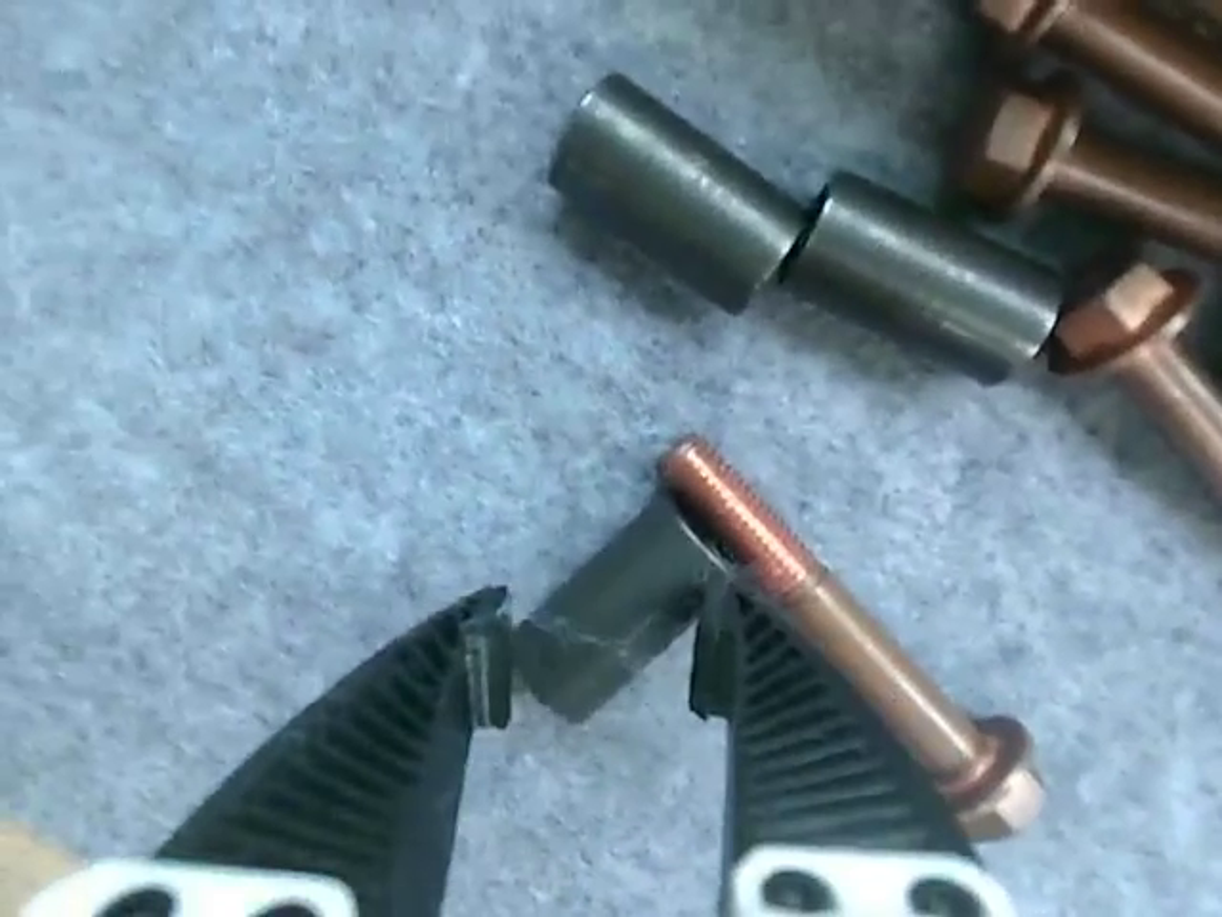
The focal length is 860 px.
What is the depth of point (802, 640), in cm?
11.3
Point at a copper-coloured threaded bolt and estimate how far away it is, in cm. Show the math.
Position in the image: (982, 768)
Edge pixels: (699, 437), (1030, 820)
Span in pixels = sqrt((1030 - 699)^2 + (820 - 437)^2) = 506 px
True span: about 7.7 cm
Depth = focal length * true span / span in pixels = 860 * 7.7 / 506 = 13.1 cm
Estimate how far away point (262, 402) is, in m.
0.15
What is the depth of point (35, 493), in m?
0.15
